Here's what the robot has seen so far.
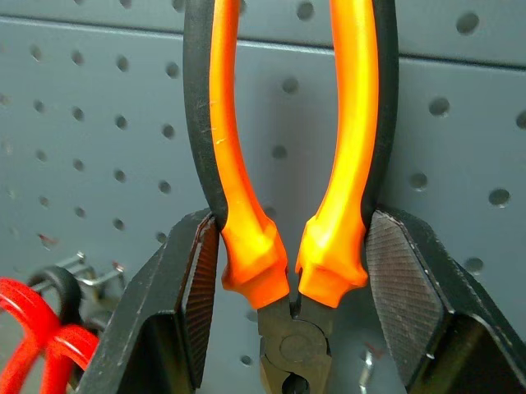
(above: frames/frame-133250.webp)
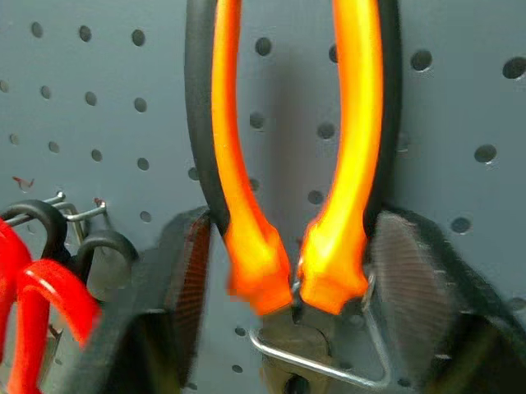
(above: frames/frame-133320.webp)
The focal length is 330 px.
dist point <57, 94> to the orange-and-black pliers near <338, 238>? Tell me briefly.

The distance is about 13.2 centimetres.

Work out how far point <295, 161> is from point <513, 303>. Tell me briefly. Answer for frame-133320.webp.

I'd say 9.4 centimetres.

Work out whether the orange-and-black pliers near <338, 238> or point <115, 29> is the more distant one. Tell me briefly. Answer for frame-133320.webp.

Point <115, 29> is further.

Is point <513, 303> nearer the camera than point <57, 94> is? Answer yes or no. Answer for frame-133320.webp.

Yes

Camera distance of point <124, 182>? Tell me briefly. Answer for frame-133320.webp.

Its depth is about 14.2 centimetres.

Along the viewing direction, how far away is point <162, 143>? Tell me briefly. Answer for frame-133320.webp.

The camera is 13.0 centimetres from point <162, 143>.

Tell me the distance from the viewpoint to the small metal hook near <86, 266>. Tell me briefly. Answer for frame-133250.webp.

The small metal hook near <86, 266> sits about 16.6 centimetres away.

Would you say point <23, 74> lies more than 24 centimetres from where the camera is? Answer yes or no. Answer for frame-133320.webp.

No

